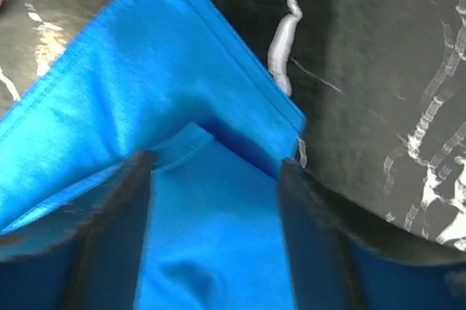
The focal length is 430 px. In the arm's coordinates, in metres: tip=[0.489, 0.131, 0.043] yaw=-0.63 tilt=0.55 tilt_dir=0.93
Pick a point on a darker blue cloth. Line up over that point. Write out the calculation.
Darker blue cloth: pixel (159, 77)
Spot straight below the gripper: (211, 142)
Offset right in the picture ≈ -0.019 m
Offset up in the picture ≈ 0.027 m
Picture right, in the arm's axes = (cos(yaw), sin(yaw)) = (cos(-0.63), sin(-0.63)) = (0.808, -0.589)
Picture up, in the arm's axes = (-sin(yaw), cos(yaw)) = (0.589, 0.808)
Move = offset right × picture right + offset up × picture up = -0.019 × (0.808, -0.589) + 0.027 × (0.589, 0.808) = (0.001, 0.033) m
Goal = tip + move = (0.489, 0.131) + (0.001, 0.033) = (0.490, 0.164) m
Distance to move = √(0.001² + 0.033²) = 0.033 m
Lined up before the move (within 0.02 m)? 0.033 ≥ 0.02, so no
